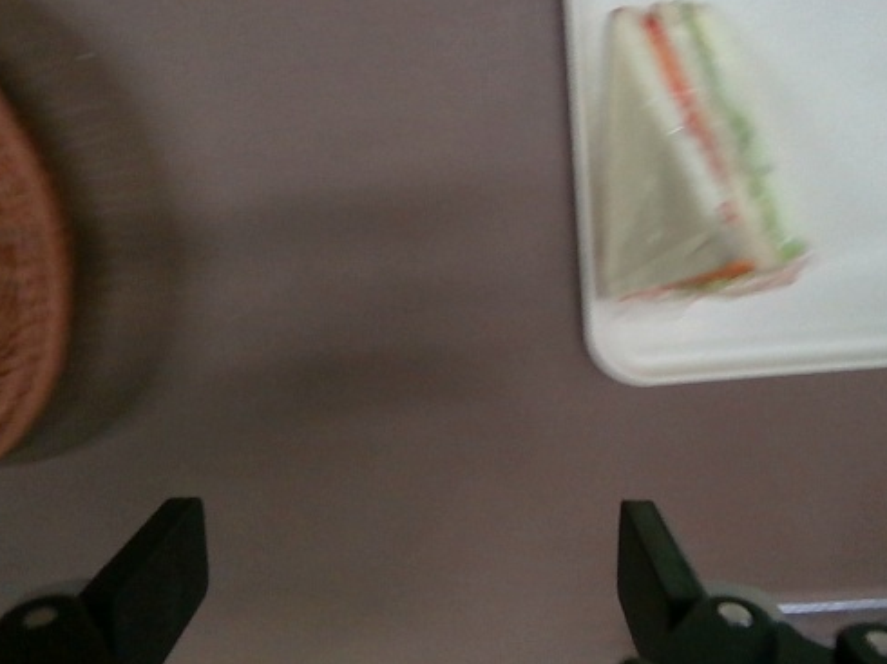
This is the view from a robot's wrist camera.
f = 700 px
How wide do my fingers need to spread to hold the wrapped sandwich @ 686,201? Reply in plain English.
About 80 millimeters across.
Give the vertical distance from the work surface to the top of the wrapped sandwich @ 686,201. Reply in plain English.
It reaches 58 millimeters.
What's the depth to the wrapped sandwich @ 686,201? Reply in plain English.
Looks like 327 millimeters.
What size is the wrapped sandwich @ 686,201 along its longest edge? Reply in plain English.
Best guess, 140 millimeters.
